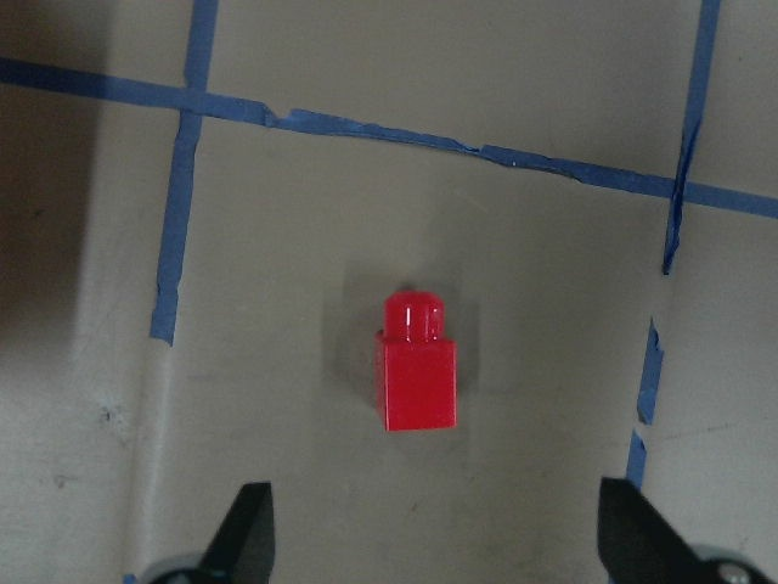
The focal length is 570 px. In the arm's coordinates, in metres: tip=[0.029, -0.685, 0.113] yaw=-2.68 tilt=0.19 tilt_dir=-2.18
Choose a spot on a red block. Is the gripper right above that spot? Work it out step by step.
Red block: pixel (415, 353)
Where the gripper would land: (391, 427)
Offset right in the picture: about 0.011 m
Offset up in the picture: about 0.030 m
Picture right, in the arm's axes = (cos(yaw), sin(yaw)) = (cos(-2.68), sin(-2.68)) = (-0.895, -0.445)
Picture up, in the arm's axes = (-sin(yaw), cos(yaw)) = (0.445, -0.895)
Move = offset right * picture right + offset up * picture up = 0.011 * (-0.895, -0.445) + 0.030 * (0.445, -0.895) = (0.004, -0.032) m
Goal = tip + move = (0.029, -0.685) + (0.004, -0.032) = (0.033, -0.717) m
Length of the move = sqrt(0.004^2 + (-0.032)^2) = 0.032 m
Lined up (within 0.02 m)? 0.032 >= 0.02, so no
